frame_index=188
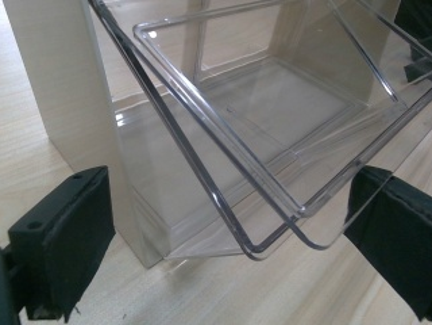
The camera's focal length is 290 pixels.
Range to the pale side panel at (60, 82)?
5.0 inches
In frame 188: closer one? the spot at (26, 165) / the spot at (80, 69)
The spot at (80, 69)
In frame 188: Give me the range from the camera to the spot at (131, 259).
6.0 inches
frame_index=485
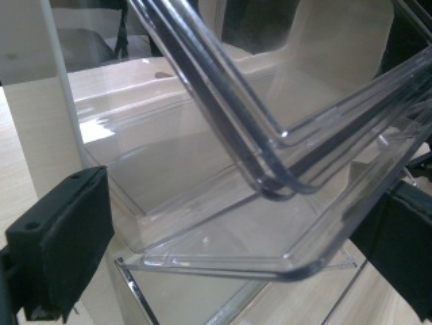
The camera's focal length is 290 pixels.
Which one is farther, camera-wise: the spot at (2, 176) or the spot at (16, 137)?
The spot at (16, 137)
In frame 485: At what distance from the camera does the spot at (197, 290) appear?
9.3 inches
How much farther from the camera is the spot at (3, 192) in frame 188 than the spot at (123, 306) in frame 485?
1.8 inches
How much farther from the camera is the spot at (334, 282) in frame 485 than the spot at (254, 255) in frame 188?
7.4 inches
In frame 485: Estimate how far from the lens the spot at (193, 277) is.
9.6 inches
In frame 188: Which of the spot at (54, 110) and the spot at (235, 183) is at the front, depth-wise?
The spot at (54, 110)
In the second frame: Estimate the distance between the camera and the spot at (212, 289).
9.4 inches
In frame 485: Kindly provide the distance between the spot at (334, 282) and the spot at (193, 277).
5.0 inches
